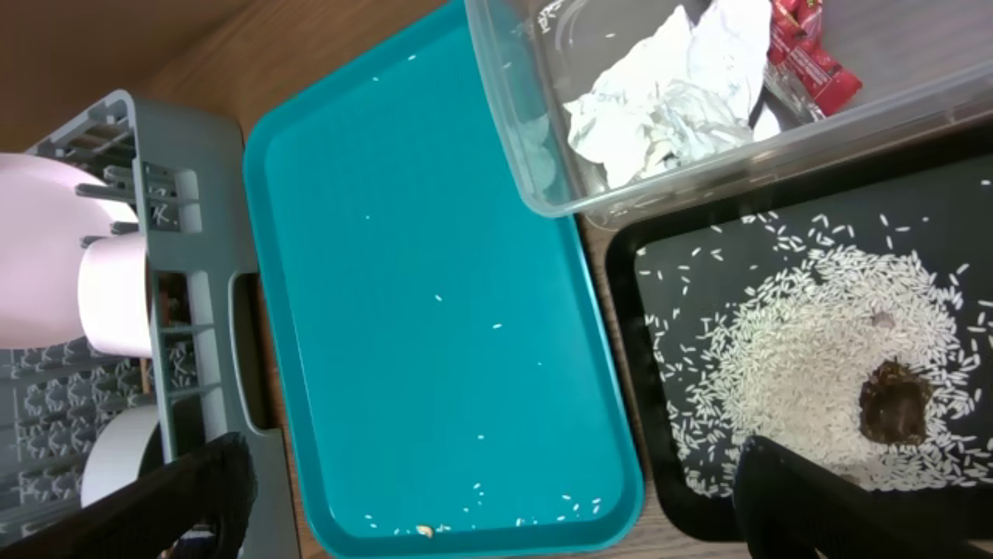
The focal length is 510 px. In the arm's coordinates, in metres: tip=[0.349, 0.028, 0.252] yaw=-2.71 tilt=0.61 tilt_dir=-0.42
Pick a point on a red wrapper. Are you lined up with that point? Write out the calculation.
Red wrapper: at (807, 55)
Spot straight below the gripper: (659, 340)
Gap right in the image ≈ 0.079 m
Gap up in the image ≈ 0.154 m
Image right, in the arm's axes = (cos(yaw), sin(yaw)) = (cos(-2.71), sin(-2.71)) = (-0.908, -0.418)
Image up, in the arm's axes = (-sin(yaw), cos(yaw)) = (0.418, -0.908)
Move = gap right × image right + gap up × image up = 0.079 × (-0.908, -0.418) + 0.154 × (0.418, -0.908) = (-0.007, -0.173) m
Target = tip + move = (0.349, 0.028) + (-0.007, -0.173) = (0.342, -0.145) m
Distance to move = √((-0.007)² + (-0.173)²) = 0.173 m
Lined up (within 0.02 m)? 0.173 ≥ 0.02, so no
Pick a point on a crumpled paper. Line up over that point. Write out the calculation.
Crumpled paper: at (660, 109)
Spot straight below the gripper: (659, 340)
Gap right in the image ≈ 0.005 m
Gap up in the image ≈ 0.136 m
Image right, in the arm's axes = (cos(yaw), sin(yaw)) = (cos(-2.71), sin(-2.71)) = (-0.908, -0.418)
Image up, in the arm's axes = (-sin(yaw), cos(yaw)) = (0.418, -0.908)
Move = gap right × image right + gap up × image up = 0.005 × (-0.908, -0.418) + 0.136 × (0.418, -0.908) = (0.052, -0.126) m
Target = tip + move = (0.349, 0.028) + (0.052, -0.126) = (0.401, -0.098) m
Distance to move = √(0.052² + (-0.126)²) = 0.136 m
Lined up to begin with (within 0.02 m)? 0.136 ≥ 0.02, so no
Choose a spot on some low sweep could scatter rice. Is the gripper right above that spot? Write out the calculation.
Low sweep could scatter rice: at (807, 357)
Spot straight below the gripper: (659, 340)
Gap right in the image ≈ 0.082 m
Gap up in the image ≈ -0.006 m
Image right, in the arm's axes = (cos(yaw), sin(yaw)) = (cos(-2.71), sin(-2.71)) = (-0.908, -0.418)
Image up, in the arm's axes = (-sin(yaw), cos(yaw)) = (0.418, -0.908)
Move = gap right × image right + gap up × image up = 0.082 × (-0.908, -0.418) + (-0.006) × (0.418, -0.908) = (-0.077, -0.029) m
Target = tip + move = (0.349, 0.028) + (-0.077, -0.029) = (0.272, -0.001) m
Distance to move = √((-0.077)² + (-0.029)²) = 0.082 m
Lined up (within 0.02 m)? 0.082 ≥ 0.02, so no
